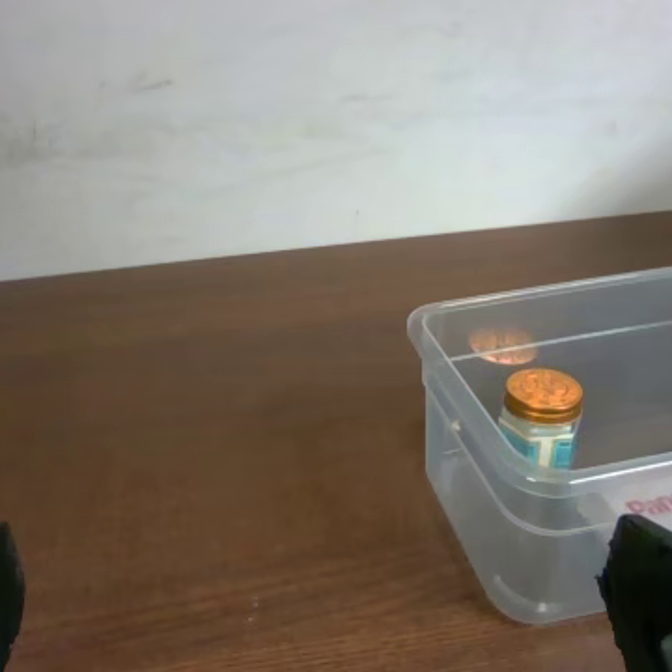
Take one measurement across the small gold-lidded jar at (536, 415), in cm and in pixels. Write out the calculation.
True size ≈ 3.8 cm
Opposite edges: (502, 409), (578, 423)
Size in the image = √((578 - 502)² + (423 - 409)²) = 77 px
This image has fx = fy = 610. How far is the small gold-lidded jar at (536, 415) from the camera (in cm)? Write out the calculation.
Distance from the camera = focal length × true size / size in the image = 610 × 3.8 / 77 = 30.1 cm
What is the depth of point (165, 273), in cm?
59.1
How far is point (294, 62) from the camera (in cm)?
53.5
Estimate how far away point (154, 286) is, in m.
0.57
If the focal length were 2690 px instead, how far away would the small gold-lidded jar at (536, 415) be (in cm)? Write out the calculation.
Distance from the camera = focal length × true size / size in the image = 2690 × 3.8 / 77 = 132.8 cm
